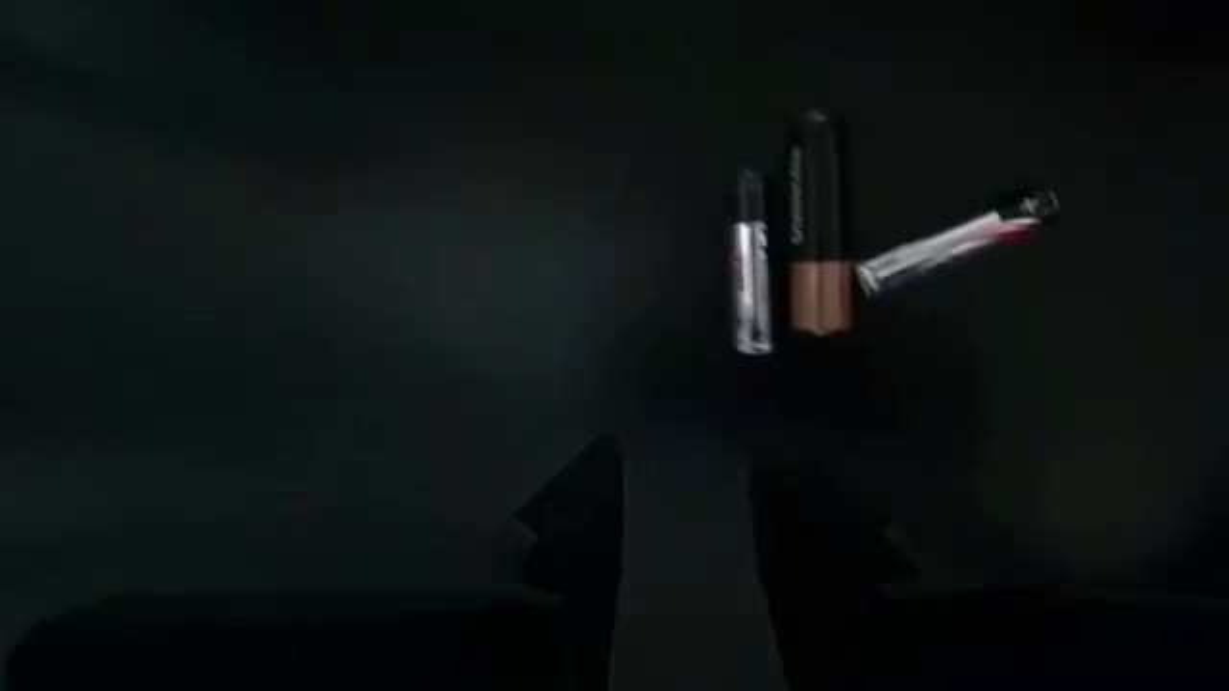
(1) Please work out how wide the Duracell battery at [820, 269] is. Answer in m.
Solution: Roughly 0.013 m.
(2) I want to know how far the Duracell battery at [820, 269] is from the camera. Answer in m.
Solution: Roughly 0.148 m.
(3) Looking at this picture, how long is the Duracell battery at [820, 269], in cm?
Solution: Roughly 5.5 cm.
